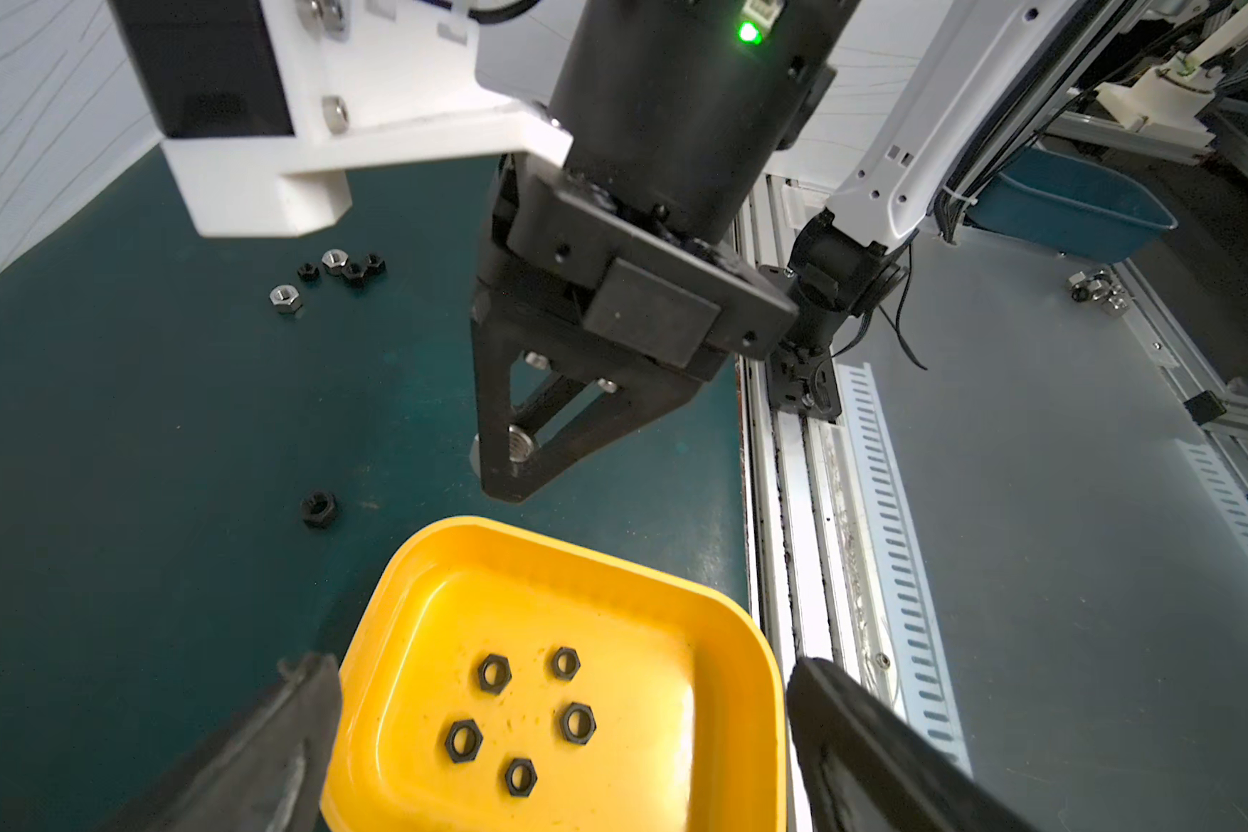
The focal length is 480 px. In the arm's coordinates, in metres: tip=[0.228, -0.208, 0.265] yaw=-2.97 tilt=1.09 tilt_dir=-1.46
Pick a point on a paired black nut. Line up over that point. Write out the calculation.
Paired black nut: at (493, 674)
Going straight down, the gripper lands at: (520, 747)
Gap right in the picture: about -0.020 m
Gap up in the picture: about 0.037 m
Picture right, in the arm's axes = (cos(yaw), sin(yaw)) = (cos(-2.97), sin(-2.97)) = (-0.985, -0.171)
Picture up, in the arm's axes = (-sin(yaw), cos(yaw)) = (0.171, -0.985)
Move = gap right * picture right + gap up * picture up = -0.020 * (-0.985, -0.171) + 0.037 * (0.171, -0.985) = (0.026, -0.033) m
Target = tip + move = (0.228, -0.208) + (0.026, -0.033) = (0.254, -0.241) m
Length of the move = sqrt(0.026^2 + (-0.033)^2) = 0.042 m
Lined up to begin with (within 0.02 m)? 0.042 >= 0.02, so no
